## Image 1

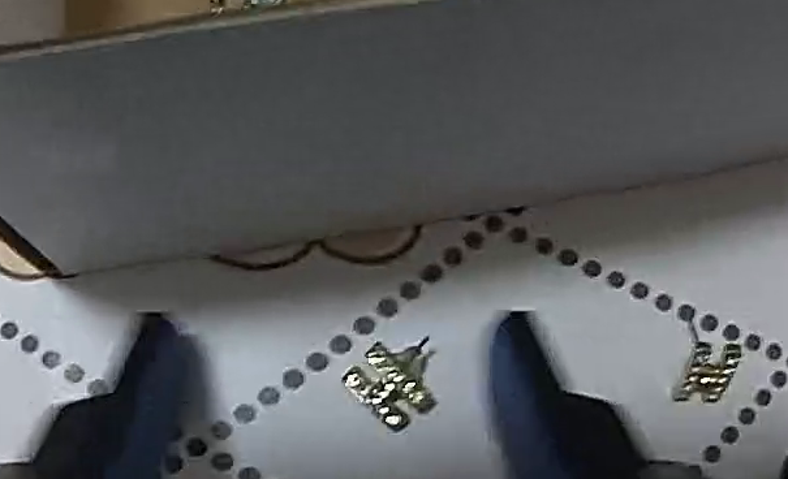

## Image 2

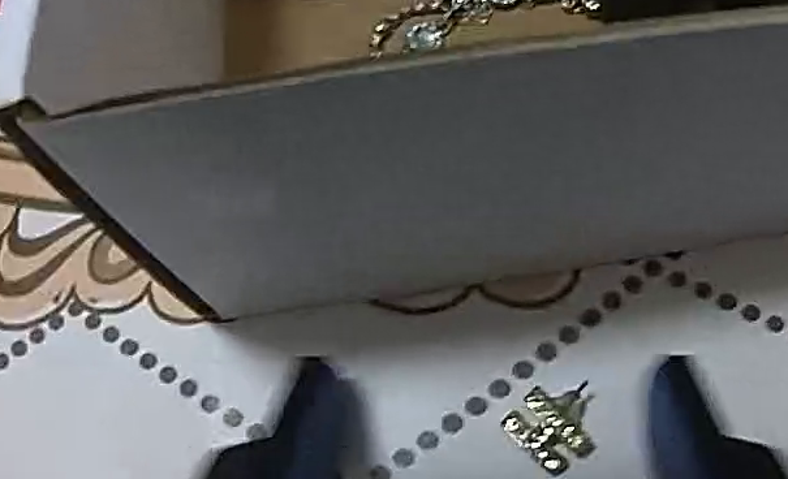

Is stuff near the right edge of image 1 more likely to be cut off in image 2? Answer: Yes.
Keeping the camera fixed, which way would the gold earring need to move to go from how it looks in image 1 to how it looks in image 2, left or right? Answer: Right.
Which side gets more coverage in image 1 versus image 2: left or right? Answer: Right.
